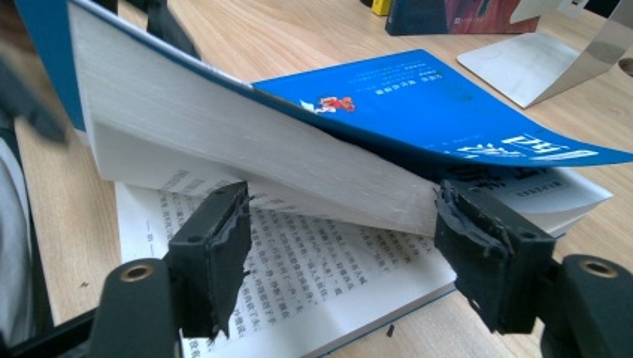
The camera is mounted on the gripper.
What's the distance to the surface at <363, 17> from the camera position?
35.7 cm.
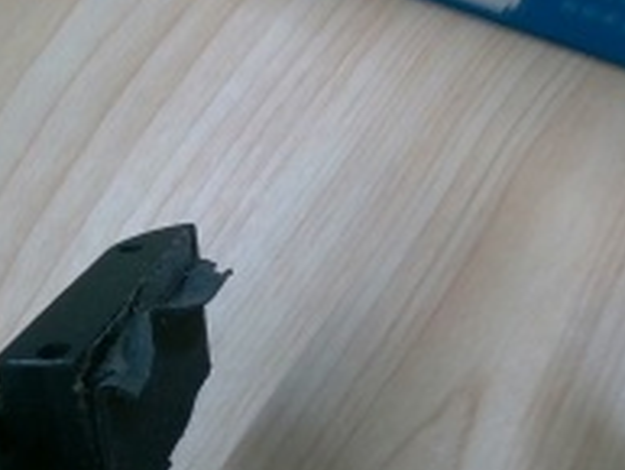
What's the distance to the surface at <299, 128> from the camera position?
14.5 cm.
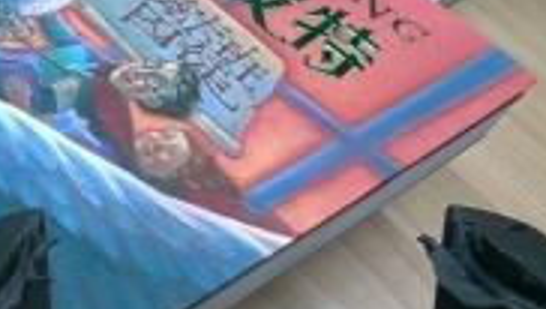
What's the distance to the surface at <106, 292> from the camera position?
12.2 cm.
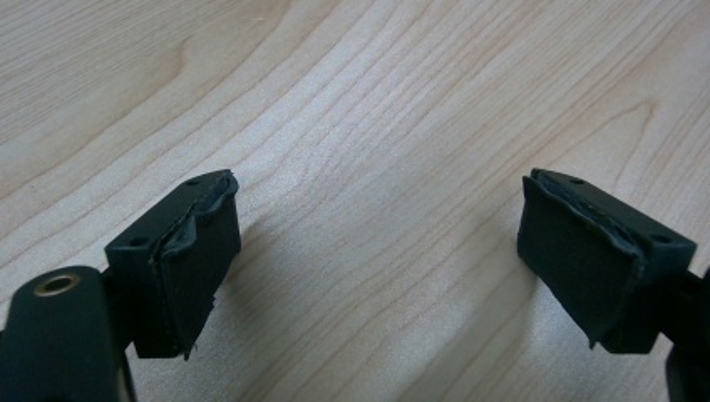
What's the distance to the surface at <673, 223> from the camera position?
10.3 cm.
